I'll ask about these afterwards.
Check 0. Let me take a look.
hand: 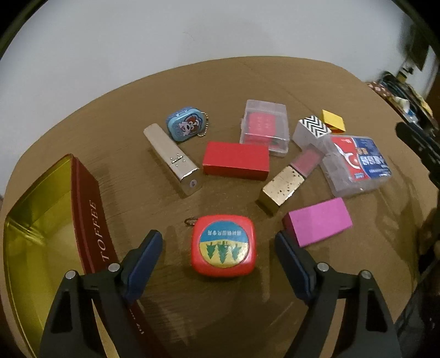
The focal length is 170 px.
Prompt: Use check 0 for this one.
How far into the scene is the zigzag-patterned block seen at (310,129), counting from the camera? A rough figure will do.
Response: ~0.16 m

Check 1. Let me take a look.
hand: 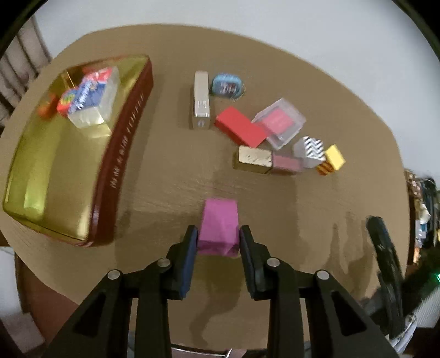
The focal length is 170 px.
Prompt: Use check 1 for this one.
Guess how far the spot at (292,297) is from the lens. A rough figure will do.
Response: ~0.05 m

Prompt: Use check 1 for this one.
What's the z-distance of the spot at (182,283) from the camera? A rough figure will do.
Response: ~0.06 m

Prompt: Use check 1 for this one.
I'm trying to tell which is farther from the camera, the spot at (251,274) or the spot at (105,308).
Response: the spot at (251,274)

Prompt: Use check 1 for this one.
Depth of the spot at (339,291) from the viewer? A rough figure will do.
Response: ~0.05 m

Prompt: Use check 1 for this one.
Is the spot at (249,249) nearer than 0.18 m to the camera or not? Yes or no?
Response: yes

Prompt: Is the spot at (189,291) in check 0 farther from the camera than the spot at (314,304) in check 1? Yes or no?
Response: yes

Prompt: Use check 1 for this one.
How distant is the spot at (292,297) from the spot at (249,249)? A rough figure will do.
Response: ~0.04 m

